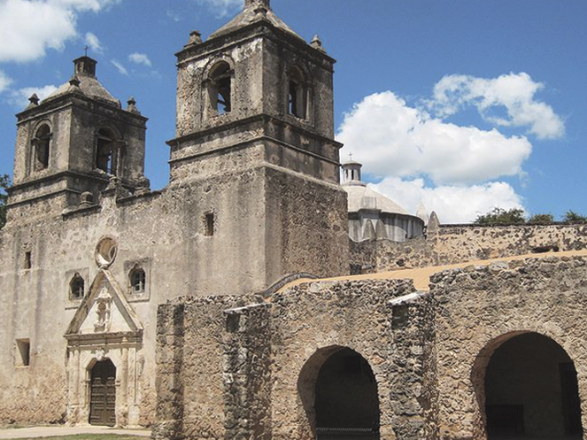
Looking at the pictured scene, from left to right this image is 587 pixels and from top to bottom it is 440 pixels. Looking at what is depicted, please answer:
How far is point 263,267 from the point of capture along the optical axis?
20.1 metres

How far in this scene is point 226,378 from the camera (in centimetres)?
1690

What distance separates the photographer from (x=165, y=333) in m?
18.9

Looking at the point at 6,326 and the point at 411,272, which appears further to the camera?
the point at 6,326

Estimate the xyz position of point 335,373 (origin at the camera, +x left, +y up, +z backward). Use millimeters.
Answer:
(-1071, -3940, -20005)

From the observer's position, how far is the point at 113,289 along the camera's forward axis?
24.1 meters

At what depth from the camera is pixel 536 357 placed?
1688 cm

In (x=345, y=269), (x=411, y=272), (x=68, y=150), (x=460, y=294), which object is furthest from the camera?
(x=68, y=150)

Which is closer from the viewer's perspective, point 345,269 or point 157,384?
point 157,384

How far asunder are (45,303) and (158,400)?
975 cm

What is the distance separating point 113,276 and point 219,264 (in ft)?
16.1

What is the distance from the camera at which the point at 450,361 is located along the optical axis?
49.0 feet

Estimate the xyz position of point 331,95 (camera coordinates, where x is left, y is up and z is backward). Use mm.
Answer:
(-1182, 3872, -24133)

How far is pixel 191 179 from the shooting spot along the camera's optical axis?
22.7 m

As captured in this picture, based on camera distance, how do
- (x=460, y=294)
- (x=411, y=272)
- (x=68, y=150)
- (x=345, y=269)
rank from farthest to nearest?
(x=68, y=150) > (x=345, y=269) > (x=411, y=272) > (x=460, y=294)

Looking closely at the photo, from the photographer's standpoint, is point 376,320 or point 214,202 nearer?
point 376,320

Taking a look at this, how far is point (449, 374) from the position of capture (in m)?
14.9

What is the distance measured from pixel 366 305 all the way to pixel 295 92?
31.3ft

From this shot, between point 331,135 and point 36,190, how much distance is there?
1142cm

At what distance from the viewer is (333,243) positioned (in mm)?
22458

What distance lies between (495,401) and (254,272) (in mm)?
6813

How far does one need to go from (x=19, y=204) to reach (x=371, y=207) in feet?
53.0

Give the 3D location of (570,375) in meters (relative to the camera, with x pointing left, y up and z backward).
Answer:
(-5.96, -3.35, -16.58)
